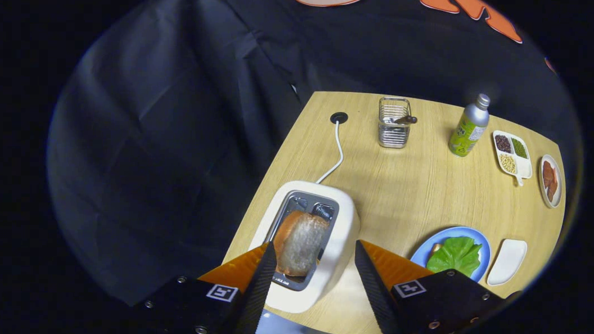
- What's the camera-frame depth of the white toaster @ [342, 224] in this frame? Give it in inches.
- approx. 8.2 in
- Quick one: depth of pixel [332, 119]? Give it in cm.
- approx. 56.8 cm
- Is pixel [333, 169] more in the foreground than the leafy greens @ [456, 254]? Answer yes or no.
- no
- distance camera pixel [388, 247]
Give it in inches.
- approx. 12.1 in
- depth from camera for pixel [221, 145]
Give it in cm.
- approx. 77.3 cm
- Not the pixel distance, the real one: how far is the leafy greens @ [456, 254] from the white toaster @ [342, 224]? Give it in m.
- approx. 0.271 m
